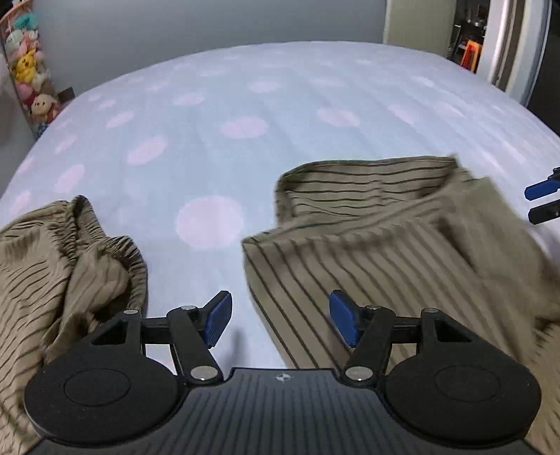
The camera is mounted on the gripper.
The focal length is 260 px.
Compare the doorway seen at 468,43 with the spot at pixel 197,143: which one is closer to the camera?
spot at pixel 197,143
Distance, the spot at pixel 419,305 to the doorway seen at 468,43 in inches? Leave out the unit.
127.8
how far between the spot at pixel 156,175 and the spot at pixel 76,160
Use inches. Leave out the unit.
8.6
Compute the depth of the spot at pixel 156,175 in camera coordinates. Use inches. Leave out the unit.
12.1
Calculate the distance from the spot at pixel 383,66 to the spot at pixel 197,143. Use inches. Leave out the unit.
23.1
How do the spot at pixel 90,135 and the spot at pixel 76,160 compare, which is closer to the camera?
spot at pixel 76,160
